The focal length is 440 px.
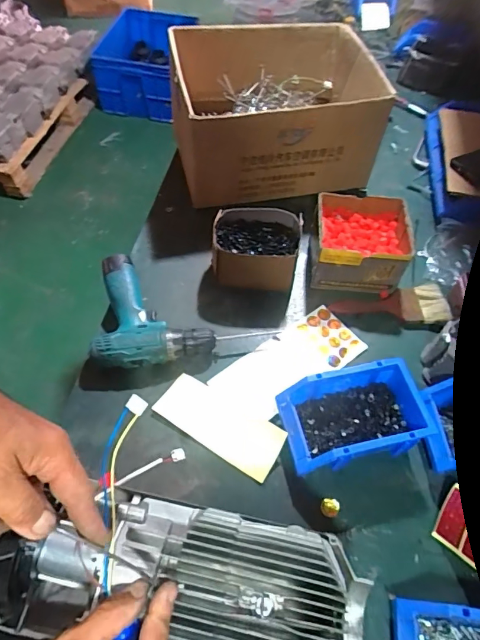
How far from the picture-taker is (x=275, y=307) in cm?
72.6

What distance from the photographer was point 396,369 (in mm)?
613

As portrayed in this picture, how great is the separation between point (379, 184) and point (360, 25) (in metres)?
0.761

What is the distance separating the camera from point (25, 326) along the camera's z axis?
60.95 inches

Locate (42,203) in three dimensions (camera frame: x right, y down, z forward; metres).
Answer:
(-0.863, -0.511, 1.906)

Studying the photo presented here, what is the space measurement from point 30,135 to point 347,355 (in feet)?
5.823

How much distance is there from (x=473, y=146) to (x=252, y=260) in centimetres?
52.0

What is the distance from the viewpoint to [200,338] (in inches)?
25.98

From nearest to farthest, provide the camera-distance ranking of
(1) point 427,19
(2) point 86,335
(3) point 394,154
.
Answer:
1. (3) point 394,154
2. (1) point 427,19
3. (2) point 86,335

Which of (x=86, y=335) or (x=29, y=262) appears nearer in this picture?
(x=86, y=335)

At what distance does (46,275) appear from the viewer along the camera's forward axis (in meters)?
1.656

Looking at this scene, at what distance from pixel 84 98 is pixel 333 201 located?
197.0 centimetres

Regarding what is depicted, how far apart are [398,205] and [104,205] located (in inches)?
55.19

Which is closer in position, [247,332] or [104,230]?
[247,332]

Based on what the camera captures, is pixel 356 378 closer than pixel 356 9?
Yes

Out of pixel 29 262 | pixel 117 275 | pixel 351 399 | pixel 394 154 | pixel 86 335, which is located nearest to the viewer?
pixel 351 399

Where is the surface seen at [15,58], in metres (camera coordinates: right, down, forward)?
(-1.044, -1.211, 2.019)

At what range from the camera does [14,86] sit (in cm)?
191.1

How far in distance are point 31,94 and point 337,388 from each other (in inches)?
77.41

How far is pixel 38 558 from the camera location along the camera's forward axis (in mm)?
402

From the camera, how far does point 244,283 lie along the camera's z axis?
73.6cm

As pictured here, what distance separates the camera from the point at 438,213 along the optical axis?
0.826 meters

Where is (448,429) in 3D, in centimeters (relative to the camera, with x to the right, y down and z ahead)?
(30.6, 16.0, 63.7)
